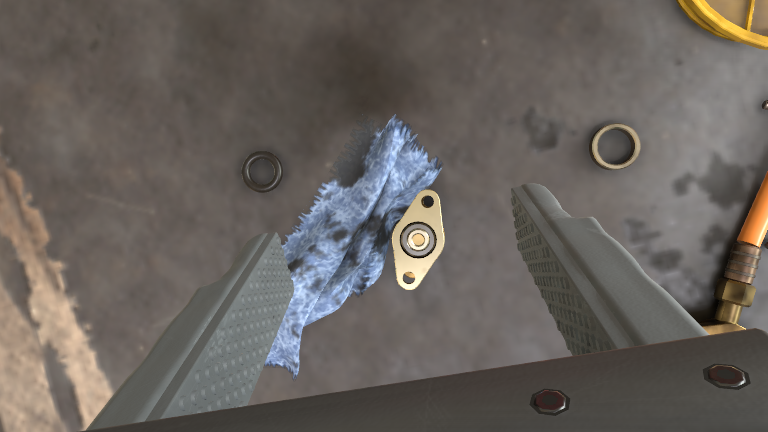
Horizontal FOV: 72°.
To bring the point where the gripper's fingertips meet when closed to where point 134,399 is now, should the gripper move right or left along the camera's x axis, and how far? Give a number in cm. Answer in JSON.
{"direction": "left", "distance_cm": 5.4}

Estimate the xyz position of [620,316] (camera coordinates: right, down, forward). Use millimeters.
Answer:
(43, 18, 95)

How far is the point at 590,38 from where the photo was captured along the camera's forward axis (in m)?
0.351

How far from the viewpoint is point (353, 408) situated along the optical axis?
71 mm

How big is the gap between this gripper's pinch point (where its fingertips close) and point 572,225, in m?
0.066

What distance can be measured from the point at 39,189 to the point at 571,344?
41.0cm

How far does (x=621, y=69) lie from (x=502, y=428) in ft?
1.127

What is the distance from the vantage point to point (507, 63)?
357 mm

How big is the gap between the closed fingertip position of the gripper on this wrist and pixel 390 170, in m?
0.168

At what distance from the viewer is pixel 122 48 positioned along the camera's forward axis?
1.262ft

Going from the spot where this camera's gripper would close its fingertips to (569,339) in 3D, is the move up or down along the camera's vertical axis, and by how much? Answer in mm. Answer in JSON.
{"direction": "down", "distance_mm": 21}

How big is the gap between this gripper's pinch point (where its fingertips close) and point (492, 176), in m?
0.192

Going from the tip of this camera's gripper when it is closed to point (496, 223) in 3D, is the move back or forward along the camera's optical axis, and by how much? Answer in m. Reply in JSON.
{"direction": "forward", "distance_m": 0.176}

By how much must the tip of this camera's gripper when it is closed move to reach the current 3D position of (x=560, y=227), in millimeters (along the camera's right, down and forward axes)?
(41, -6, -49)

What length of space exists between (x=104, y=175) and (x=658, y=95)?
0.393m

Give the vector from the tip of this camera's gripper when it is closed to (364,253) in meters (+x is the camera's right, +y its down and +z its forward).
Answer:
(-0.018, 0.016, 0.166)

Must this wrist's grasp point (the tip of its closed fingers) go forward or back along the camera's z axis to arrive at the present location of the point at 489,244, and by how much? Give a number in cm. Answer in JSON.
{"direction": "forward", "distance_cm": 17.7}

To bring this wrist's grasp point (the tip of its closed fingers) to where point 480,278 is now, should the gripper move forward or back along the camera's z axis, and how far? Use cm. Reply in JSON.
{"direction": "forward", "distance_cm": 17.8}

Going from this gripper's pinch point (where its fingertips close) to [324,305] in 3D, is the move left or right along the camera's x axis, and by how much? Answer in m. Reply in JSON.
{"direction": "left", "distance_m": 0.044}

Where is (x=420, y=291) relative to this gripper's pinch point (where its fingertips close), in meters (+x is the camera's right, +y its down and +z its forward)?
(0.021, 0.044, 0.183)
